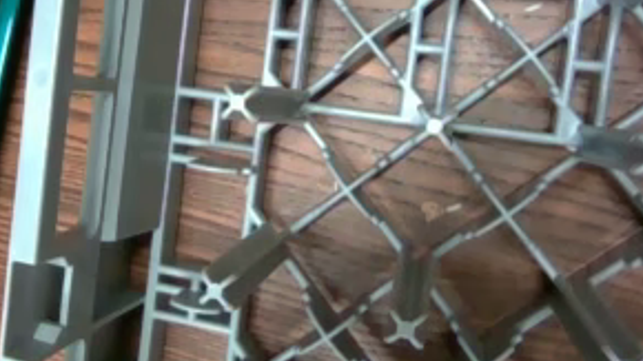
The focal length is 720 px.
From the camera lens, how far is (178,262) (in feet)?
0.955

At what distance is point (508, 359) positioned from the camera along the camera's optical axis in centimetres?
27.8

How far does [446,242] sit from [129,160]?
0.384 ft

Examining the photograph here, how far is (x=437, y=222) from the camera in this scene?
0.910ft

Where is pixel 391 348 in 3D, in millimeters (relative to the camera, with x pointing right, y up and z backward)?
(25, -63, -281)

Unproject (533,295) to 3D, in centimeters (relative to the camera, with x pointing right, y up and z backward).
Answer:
(7.5, -4.1, -27.4)

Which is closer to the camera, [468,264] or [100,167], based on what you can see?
[100,167]

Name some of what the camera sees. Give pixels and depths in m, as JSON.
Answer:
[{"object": "dish rack", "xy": [451, 122], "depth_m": 0.263}]

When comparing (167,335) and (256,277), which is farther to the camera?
(167,335)

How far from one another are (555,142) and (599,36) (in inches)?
1.55

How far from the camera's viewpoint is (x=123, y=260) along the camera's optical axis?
0.270m

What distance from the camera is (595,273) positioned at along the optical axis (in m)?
0.263

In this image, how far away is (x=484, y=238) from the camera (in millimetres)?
274

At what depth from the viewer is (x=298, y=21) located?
272 mm

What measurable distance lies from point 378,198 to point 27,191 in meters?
0.133

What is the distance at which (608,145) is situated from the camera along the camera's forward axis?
23.9 cm

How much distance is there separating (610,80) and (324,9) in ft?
0.331

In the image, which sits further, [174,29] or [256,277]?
[174,29]
